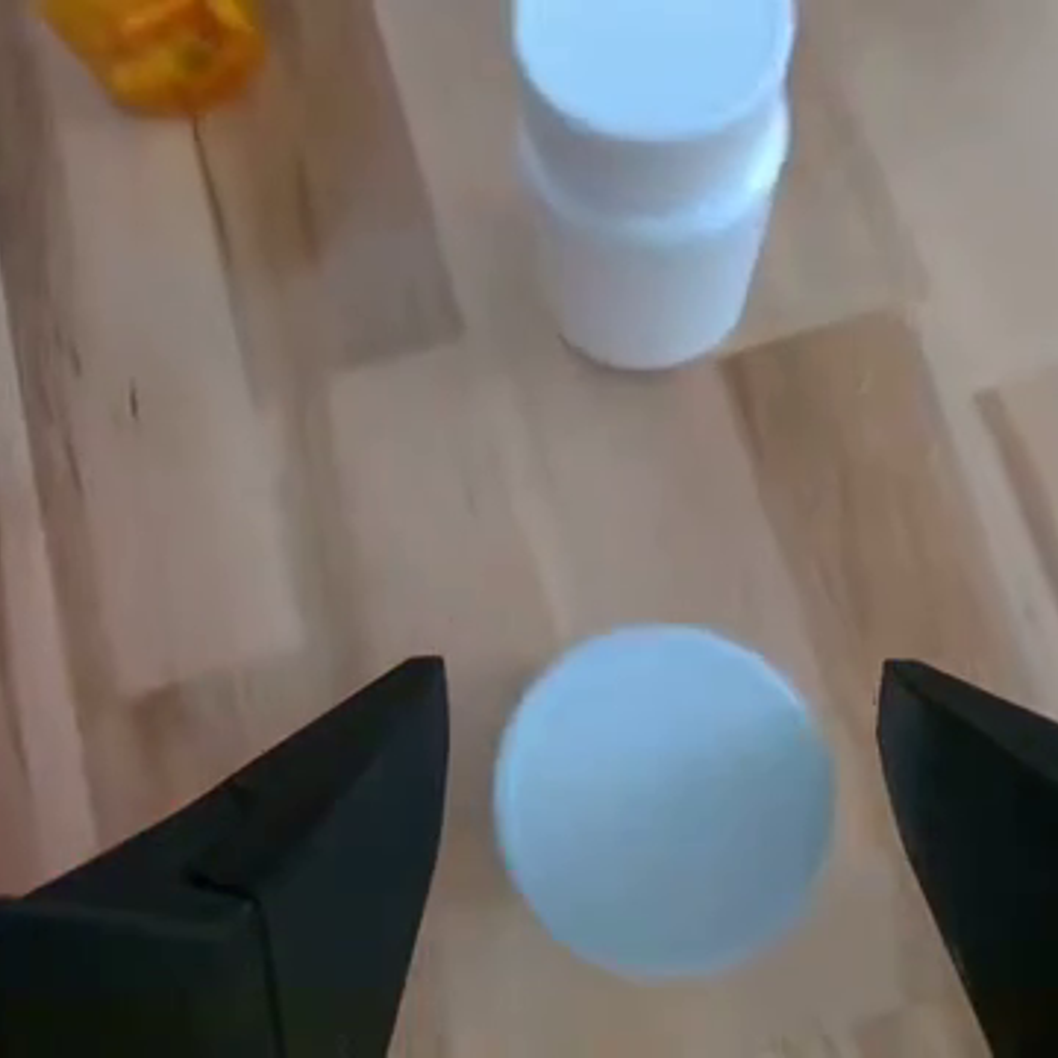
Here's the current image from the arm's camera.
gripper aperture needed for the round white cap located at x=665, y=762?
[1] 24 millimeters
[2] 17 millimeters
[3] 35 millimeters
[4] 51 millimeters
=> [3]
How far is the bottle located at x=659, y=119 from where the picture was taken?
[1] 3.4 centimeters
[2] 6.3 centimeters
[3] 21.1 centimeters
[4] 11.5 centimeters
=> [4]
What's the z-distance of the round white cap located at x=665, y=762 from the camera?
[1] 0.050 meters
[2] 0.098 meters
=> [2]
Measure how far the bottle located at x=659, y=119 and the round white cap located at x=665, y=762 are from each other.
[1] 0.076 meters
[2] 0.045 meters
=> [1]
